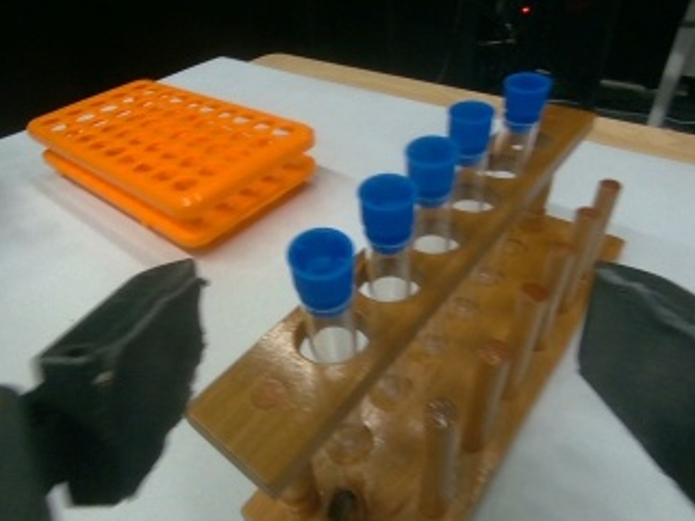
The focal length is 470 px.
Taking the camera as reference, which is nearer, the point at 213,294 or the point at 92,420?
the point at 92,420

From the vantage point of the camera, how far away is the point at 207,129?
36.4 cm

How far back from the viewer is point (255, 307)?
0.278 metres

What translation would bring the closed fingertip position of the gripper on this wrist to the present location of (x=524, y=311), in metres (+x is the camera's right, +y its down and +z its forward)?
(0.055, 0.012, 0.056)

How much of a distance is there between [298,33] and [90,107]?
141.5 cm

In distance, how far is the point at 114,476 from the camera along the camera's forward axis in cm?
6.4

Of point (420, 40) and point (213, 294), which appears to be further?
point (420, 40)

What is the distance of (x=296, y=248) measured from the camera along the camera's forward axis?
115 millimetres

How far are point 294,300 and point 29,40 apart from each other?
91.0 centimetres

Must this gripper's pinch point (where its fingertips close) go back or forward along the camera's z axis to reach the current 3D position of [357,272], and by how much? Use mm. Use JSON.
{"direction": "forward", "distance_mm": 55}

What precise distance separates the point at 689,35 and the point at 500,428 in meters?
1.629

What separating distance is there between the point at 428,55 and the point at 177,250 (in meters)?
1.441

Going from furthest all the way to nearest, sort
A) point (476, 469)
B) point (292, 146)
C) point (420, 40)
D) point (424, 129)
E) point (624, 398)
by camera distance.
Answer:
point (420, 40) > point (424, 129) > point (292, 146) > point (476, 469) > point (624, 398)

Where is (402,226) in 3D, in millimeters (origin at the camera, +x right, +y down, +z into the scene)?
(15, -9, 130)

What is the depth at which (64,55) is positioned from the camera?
92.7cm

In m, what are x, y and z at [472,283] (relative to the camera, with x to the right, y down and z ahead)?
(0.068, 0.012, 0.257)

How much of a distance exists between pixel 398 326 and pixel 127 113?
36.1 centimetres

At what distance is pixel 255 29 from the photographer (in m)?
1.475

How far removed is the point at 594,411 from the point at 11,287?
0.352 m

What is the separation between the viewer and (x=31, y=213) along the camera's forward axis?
38.1 centimetres

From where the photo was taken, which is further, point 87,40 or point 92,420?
point 87,40

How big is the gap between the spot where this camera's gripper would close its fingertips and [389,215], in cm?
2.3

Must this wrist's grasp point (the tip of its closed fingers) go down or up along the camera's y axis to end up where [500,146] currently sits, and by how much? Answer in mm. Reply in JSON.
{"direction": "up", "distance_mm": 55}

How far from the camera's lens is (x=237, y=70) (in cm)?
61.4

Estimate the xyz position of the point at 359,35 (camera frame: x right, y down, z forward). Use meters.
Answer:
(0.041, -0.764, 1.598)

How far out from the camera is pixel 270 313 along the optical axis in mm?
273

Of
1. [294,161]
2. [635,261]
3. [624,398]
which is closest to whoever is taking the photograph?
[624,398]
